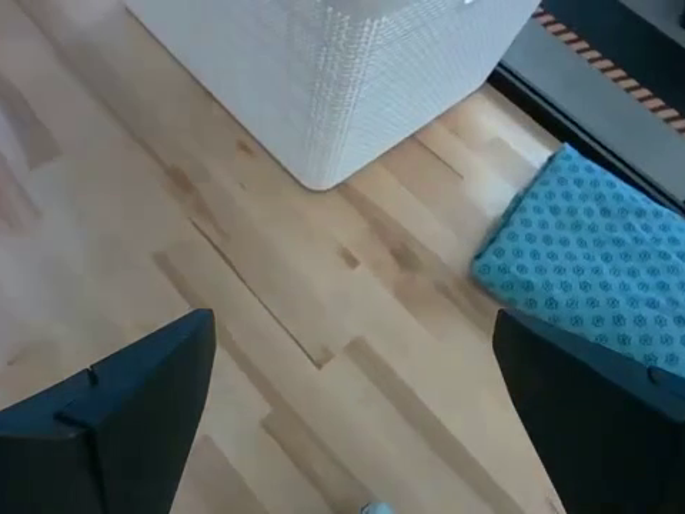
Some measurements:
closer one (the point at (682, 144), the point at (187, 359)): point at (187, 359)
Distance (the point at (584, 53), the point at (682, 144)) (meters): 0.60
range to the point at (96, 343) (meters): 0.33
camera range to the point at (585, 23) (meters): 2.32
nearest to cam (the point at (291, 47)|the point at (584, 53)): point at (291, 47)
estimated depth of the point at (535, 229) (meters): 0.40
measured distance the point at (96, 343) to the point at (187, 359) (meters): 0.29
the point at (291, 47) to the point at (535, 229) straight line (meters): 0.24
